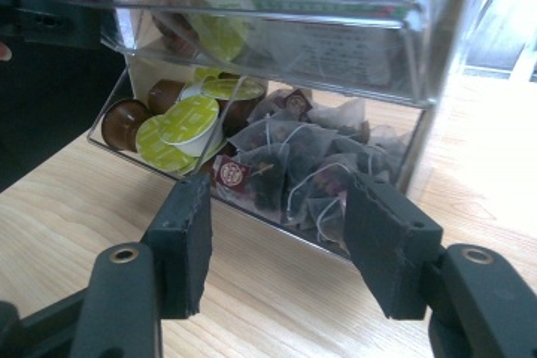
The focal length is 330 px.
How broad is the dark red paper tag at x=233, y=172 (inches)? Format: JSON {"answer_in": 0.8}
